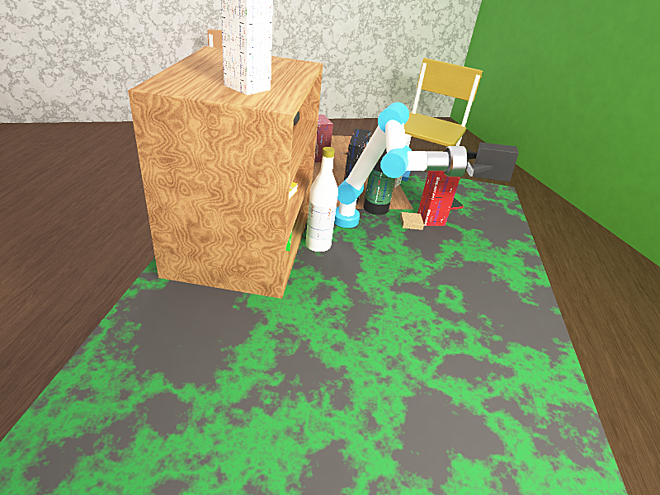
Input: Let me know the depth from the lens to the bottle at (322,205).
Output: About 1.18 m.
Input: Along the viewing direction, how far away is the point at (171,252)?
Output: About 1.05 m.
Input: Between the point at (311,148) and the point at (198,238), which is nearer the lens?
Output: The point at (198,238).
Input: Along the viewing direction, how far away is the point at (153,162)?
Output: About 0.92 m.
